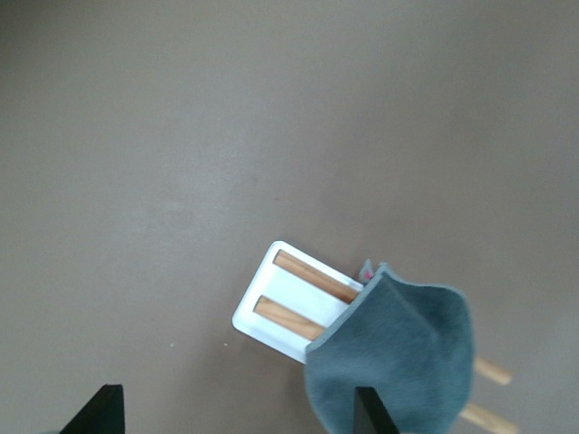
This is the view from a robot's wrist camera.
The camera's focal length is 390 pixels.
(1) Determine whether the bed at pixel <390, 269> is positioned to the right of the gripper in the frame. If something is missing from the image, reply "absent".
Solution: absent
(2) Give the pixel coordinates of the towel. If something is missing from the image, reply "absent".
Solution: <402, 362>
